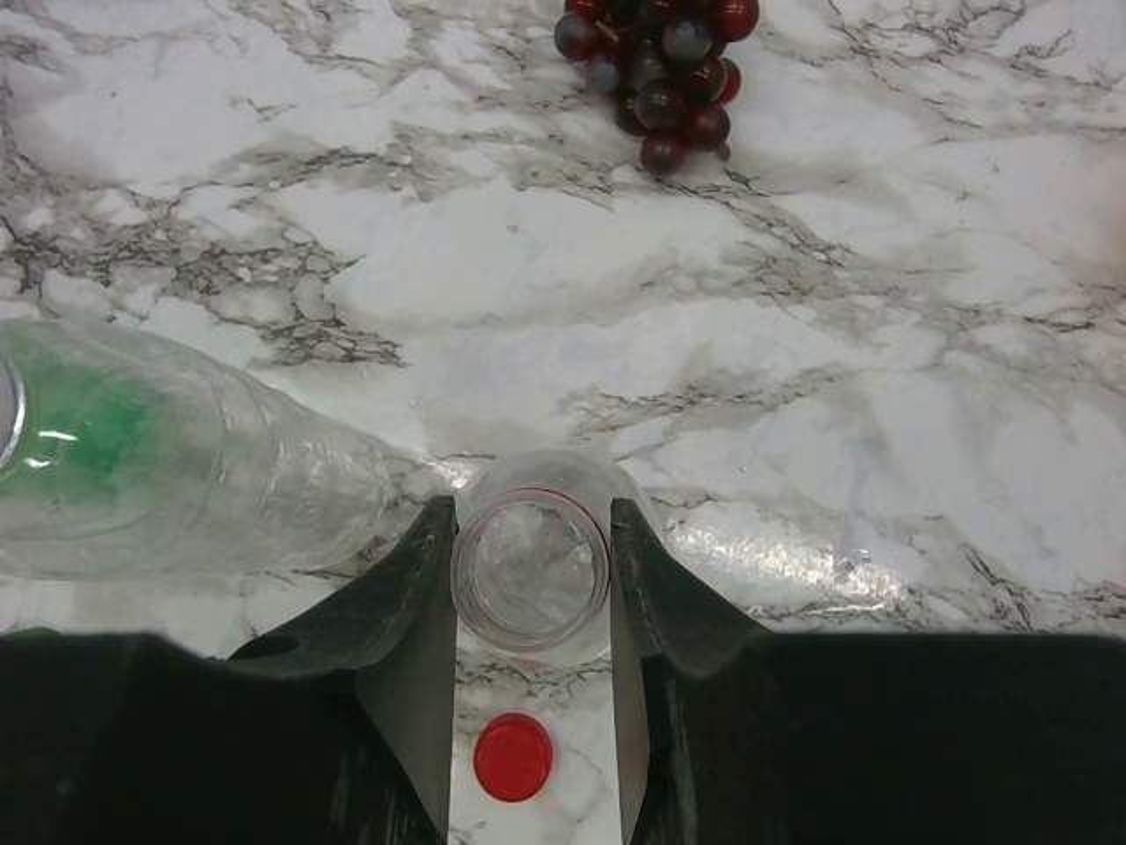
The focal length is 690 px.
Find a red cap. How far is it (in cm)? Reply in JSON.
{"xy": [514, 756], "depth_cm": 27.4}
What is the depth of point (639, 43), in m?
0.300
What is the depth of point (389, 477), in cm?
30.7
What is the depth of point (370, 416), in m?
0.312
